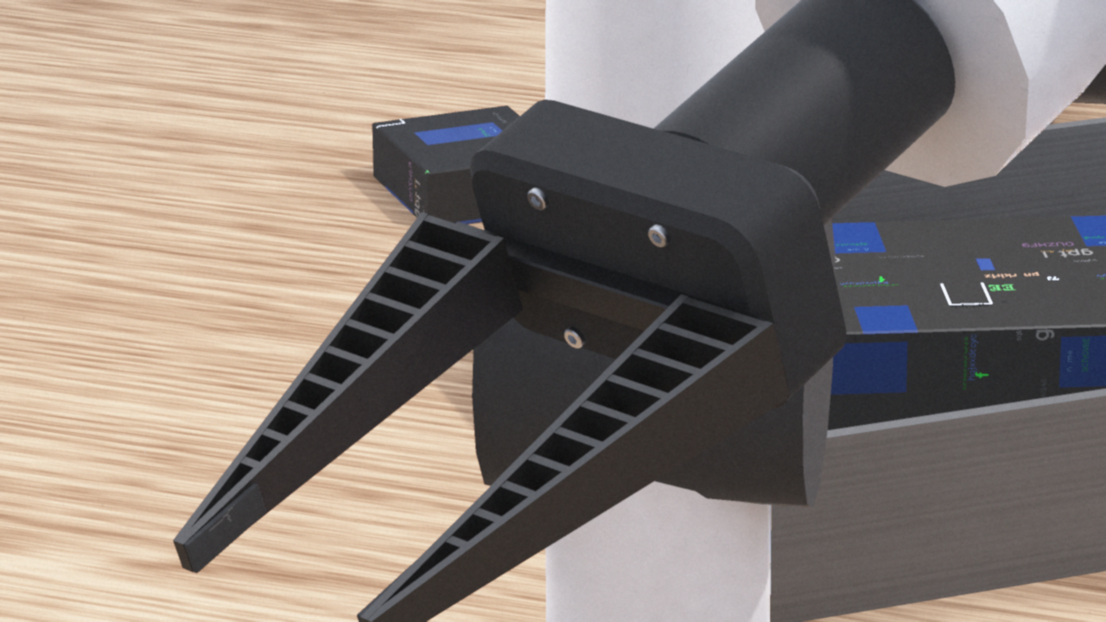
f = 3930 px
Q: What distance separates point (x=846, y=487) from the camera?
A: 1.48 metres
Q: What distance separates point (x=767, y=354) from the camera?
A: 0.81 metres
Q: What distance separates point (x=516, y=434) from the camera?
A: 1.29 metres
